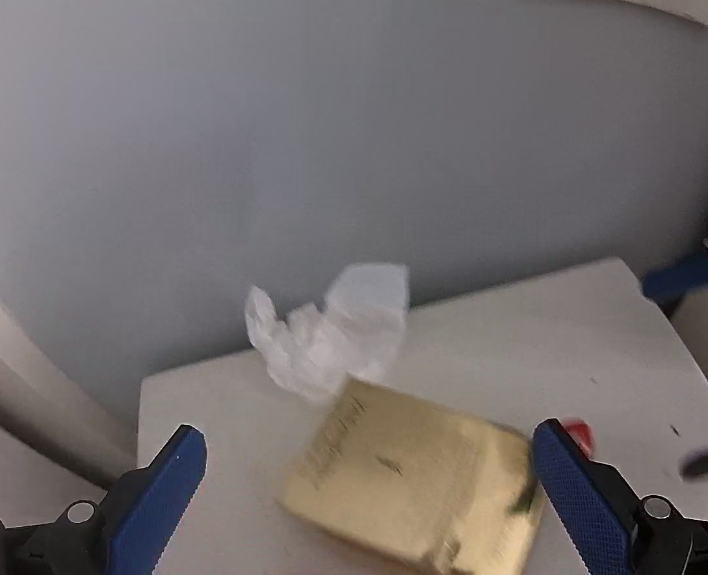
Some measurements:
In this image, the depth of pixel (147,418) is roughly 9 inches.
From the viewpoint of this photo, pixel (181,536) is 7 inches away.
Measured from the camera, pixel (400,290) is 9 inches away.
